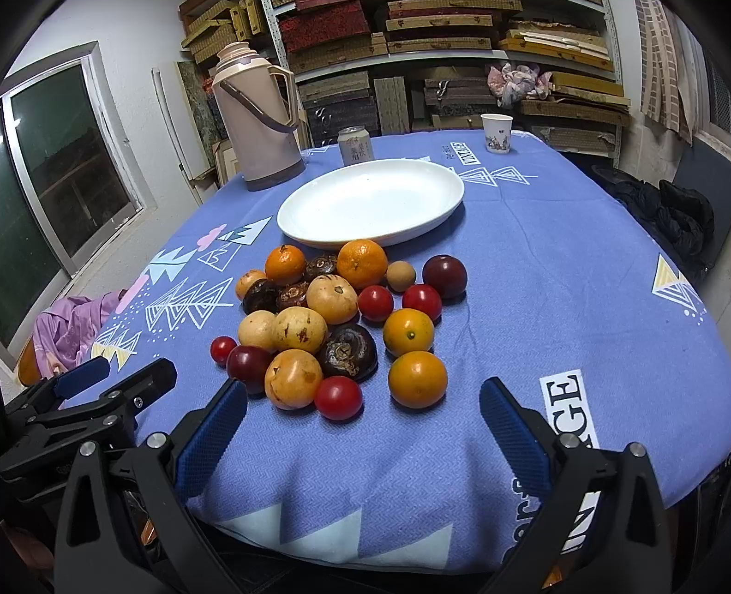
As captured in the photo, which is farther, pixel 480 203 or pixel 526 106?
pixel 526 106

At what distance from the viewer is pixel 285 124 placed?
54.9 cm

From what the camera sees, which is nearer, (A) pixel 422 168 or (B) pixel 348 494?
(B) pixel 348 494

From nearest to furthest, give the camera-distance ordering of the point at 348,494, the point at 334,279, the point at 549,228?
the point at 348,494
the point at 334,279
the point at 549,228

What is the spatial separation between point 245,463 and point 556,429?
0.699ft

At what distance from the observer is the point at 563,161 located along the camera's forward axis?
438mm

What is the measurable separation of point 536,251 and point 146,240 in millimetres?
1598

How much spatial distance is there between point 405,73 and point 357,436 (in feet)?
5.328

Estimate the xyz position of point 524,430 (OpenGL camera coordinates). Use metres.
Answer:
(0.050, -0.042, -0.072)

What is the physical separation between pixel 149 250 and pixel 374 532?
1572 millimetres

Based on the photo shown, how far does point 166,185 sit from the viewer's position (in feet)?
3.969

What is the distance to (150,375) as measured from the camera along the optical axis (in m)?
0.112

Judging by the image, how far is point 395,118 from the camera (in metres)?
1.322

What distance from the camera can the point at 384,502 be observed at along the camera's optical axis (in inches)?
5.23

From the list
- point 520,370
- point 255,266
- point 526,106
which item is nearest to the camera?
point 520,370

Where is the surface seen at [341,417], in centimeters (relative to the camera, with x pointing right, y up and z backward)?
(-1.5, -7.7, -16.9)

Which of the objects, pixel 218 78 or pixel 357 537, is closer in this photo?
pixel 357 537

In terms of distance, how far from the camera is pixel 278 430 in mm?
181

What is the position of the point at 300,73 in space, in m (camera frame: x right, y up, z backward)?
(-0.347, 1.208, -1.149)

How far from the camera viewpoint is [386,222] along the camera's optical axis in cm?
35.0

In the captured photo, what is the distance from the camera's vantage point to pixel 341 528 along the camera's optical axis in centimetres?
12.4

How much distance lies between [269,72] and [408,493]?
29.20 inches

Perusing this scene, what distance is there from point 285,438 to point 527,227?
339 millimetres
